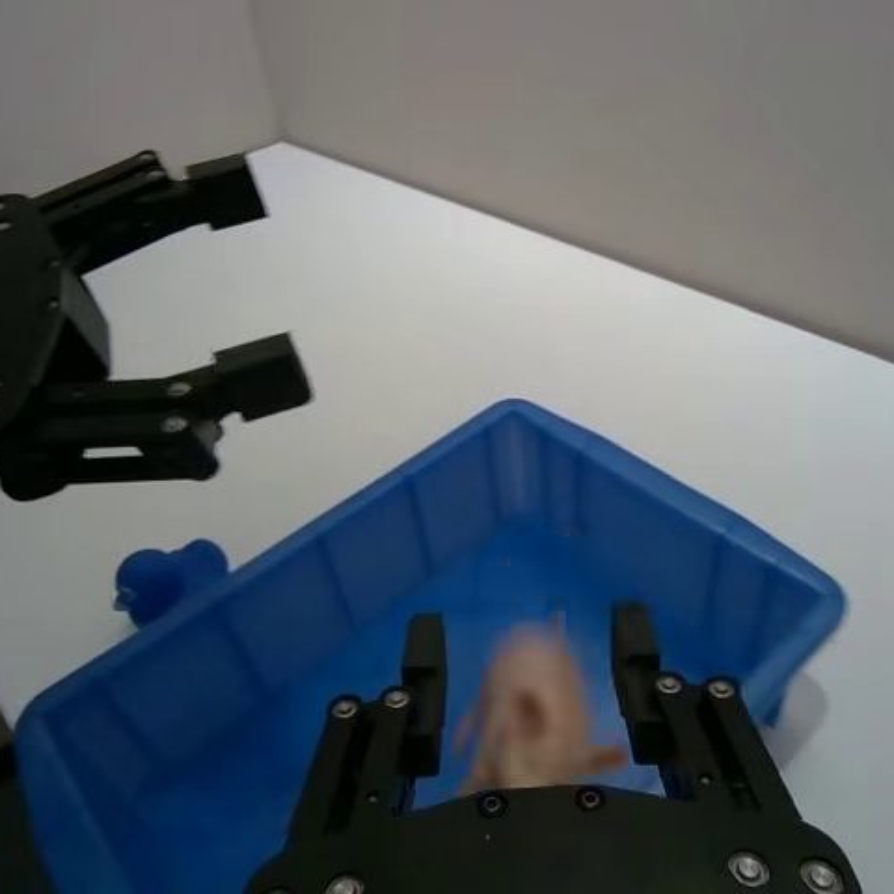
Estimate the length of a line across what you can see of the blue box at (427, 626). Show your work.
Actual span ≈ 27.0 cm
Edges: (19, 759), (749, 523)
Apparent span = √((749 − 19)² + (759 − 523)²) = 767 px
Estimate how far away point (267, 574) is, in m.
0.29
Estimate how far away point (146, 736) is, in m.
0.28
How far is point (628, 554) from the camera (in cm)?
34.1
